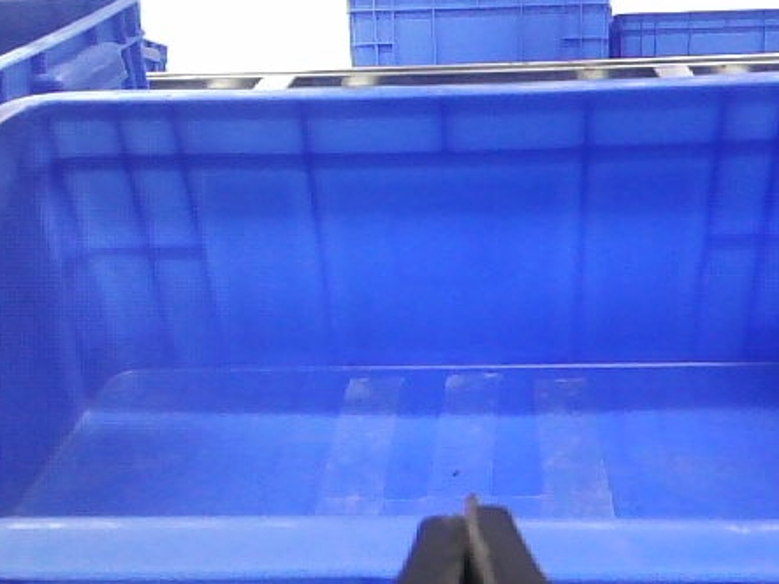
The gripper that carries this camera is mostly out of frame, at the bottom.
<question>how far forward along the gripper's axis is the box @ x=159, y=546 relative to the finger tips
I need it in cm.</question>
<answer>Looks like 3.1 cm.</answer>
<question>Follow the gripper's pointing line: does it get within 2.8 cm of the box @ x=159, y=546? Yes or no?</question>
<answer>no</answer>
